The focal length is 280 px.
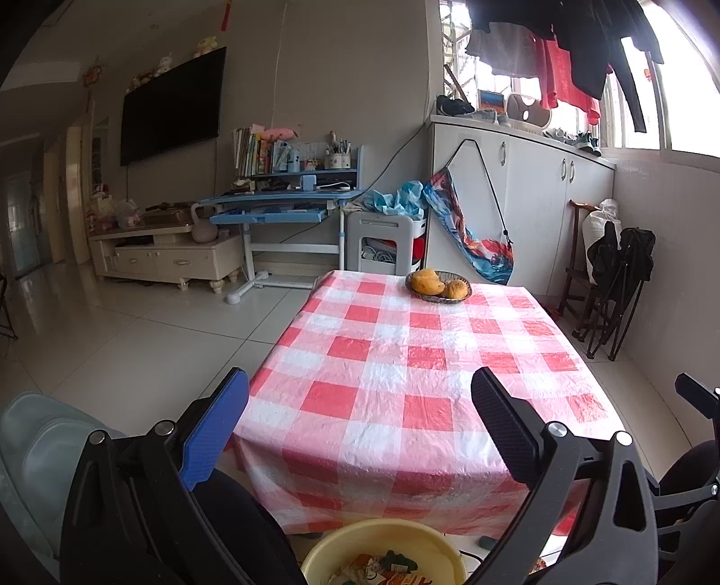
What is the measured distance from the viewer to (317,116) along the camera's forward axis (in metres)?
1.42

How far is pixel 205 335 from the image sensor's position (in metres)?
1.18

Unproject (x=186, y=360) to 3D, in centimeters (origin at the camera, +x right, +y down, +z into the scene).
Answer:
(-73.6, 28.9, 100.1)

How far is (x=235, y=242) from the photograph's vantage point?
1.64 m

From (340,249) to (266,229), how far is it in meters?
0.60

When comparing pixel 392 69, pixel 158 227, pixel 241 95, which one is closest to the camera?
pixel 392 69

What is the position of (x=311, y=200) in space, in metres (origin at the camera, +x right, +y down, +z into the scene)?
(-0.219, -0.430, 1.241)

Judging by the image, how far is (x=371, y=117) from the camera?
137.7 cm

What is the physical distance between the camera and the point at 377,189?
5.102 feet

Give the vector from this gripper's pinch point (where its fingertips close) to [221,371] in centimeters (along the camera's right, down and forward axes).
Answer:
(-54.1, 27.4, 83.9)

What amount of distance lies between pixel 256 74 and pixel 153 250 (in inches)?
54.87

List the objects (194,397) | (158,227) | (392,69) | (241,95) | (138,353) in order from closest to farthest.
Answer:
(194,397), (138,353), (392,69), (241,95), (158,227)

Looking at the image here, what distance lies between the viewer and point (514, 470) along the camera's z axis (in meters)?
0.07

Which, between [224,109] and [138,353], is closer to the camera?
[138,353]

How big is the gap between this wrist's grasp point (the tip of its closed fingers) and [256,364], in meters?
1.01

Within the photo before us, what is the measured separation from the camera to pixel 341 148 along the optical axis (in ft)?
4.68

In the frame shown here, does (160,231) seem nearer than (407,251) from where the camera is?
No

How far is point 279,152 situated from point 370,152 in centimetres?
53.9

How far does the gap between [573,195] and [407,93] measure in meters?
1.11

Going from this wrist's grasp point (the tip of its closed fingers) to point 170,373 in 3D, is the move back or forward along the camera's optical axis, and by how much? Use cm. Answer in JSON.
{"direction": "forward", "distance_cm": 77.7}

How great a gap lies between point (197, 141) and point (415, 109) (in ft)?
5.00

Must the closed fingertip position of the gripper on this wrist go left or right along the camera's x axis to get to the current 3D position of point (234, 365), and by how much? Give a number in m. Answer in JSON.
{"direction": "left", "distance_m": 0.496}

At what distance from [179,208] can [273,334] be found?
1.13 metres

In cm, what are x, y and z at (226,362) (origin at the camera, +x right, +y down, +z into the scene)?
(-53.9, 28.5, 102.0)

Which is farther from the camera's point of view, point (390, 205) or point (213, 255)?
point (213, 255)

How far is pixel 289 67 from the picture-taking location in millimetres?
1284

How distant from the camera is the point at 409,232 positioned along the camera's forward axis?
4.256ft
